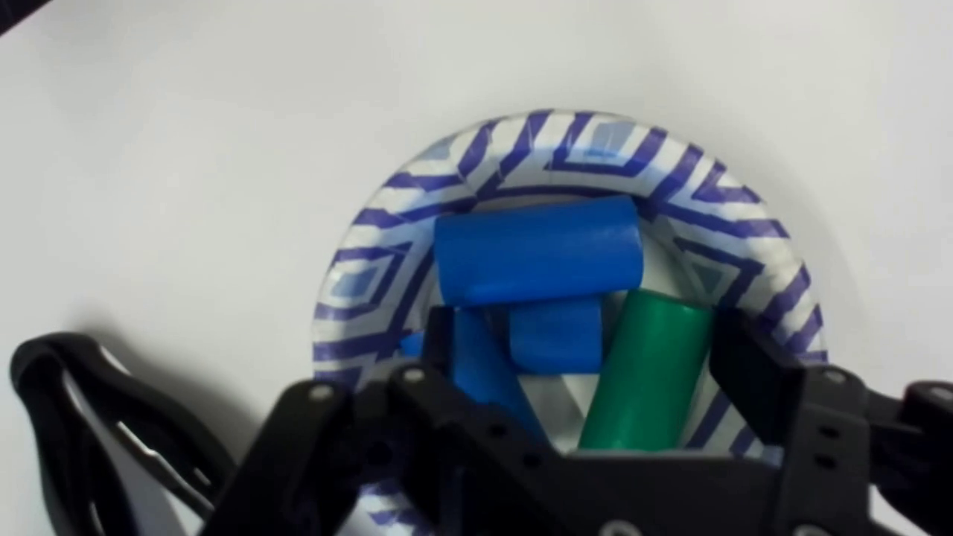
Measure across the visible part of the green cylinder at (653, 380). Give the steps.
Physical span ≈ 2.7 cm
Opposite edges: (603, 365), (693, 393)
Span in pixels = √((693 - 603)² + (393 - 365)²) = 94 px
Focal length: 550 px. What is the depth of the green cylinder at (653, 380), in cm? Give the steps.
Depth = focal length × physical span / span in pixels = 550 × 2.7 / 94 = 15.8 cm
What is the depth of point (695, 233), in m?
0.15
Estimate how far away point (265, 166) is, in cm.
20.4
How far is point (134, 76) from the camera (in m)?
0.21
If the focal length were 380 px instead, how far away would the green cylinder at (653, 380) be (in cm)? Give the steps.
Depth = focal length × physical span / span in pixels = 380 × 2.7 / 94 = 10.9 cm
